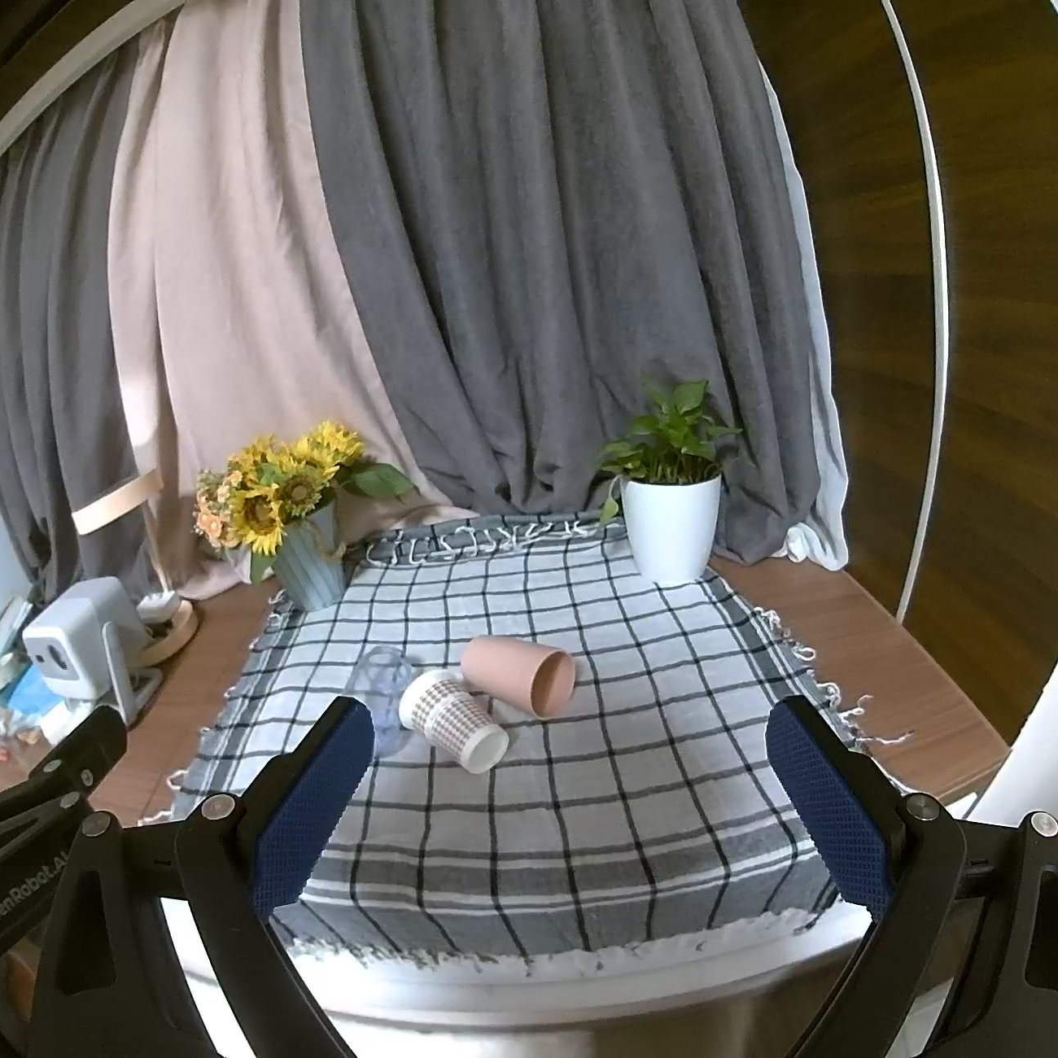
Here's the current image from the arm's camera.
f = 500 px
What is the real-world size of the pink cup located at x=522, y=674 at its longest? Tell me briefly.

12.1 cm.

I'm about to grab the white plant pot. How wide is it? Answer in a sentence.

It measures about 12.1 cm.

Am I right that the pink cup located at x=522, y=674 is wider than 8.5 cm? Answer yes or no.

no

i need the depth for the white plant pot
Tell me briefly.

Looks like 64.4 cm.

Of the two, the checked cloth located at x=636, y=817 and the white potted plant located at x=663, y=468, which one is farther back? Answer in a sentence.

The white potted plant is further away.

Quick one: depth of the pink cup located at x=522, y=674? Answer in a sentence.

It's 47.1 cm away.

